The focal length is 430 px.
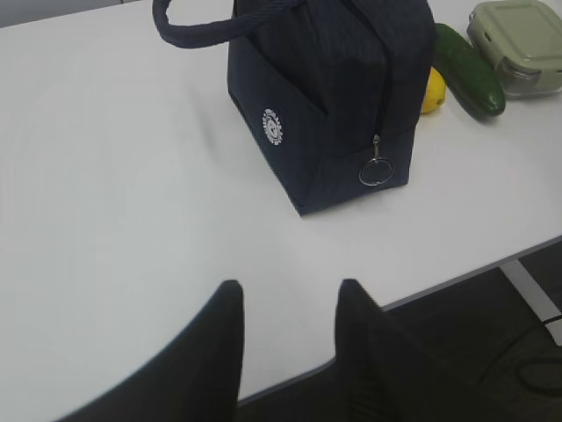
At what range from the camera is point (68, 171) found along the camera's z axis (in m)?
0.457

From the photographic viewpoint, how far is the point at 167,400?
0.216 feet

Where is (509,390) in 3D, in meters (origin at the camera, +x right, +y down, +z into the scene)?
(0.540, 0.458, 1.028)

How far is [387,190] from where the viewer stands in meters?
0.449

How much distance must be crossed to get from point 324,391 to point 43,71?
1.650 ft

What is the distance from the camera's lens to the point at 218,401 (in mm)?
82

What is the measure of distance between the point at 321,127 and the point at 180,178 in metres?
0.180

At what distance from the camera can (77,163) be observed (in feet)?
1.521

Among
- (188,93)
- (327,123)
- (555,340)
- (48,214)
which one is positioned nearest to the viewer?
(327,123)

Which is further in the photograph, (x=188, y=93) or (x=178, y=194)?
(x=188, y=93)

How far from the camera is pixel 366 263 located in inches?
15.69

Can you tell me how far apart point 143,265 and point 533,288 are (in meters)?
1.126

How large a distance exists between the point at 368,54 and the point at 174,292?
252 mm

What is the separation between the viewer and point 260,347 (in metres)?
0.352

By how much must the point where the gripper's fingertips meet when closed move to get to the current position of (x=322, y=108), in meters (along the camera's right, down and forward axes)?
(0.030, -0.104, 0.217)

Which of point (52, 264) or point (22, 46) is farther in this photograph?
point (22, 46)

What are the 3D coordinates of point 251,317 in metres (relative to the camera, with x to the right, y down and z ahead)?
(-0.025, 0.103, 0.367)

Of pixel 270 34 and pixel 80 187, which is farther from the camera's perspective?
pixel 80 187

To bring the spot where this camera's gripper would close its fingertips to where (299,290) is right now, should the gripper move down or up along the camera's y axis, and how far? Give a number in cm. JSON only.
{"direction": "down", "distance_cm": 4.8}

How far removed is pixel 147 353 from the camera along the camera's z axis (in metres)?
0.348

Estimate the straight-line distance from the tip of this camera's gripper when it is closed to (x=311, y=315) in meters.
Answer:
0.258

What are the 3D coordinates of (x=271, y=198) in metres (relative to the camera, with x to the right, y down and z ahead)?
(-0.009, 0.002, 0.441)

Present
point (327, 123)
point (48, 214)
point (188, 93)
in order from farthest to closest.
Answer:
point (188, 93) > point (48, 214) > point (327, 123)

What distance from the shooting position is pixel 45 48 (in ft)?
1.905

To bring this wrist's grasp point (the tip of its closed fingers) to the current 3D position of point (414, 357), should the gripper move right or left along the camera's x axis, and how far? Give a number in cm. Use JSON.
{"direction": "right", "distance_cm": 2.2}

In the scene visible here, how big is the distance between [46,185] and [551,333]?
3.930 feet

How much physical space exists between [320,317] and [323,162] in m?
0.132
